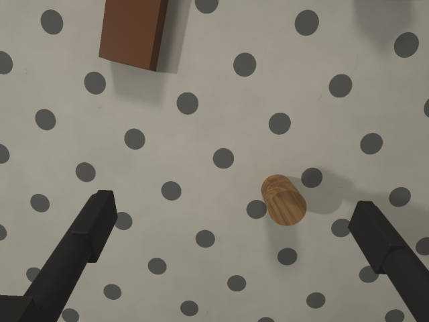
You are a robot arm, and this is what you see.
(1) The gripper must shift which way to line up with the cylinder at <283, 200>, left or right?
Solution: Right, no doubt.
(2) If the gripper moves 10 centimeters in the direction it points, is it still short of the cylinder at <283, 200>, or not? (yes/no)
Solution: No
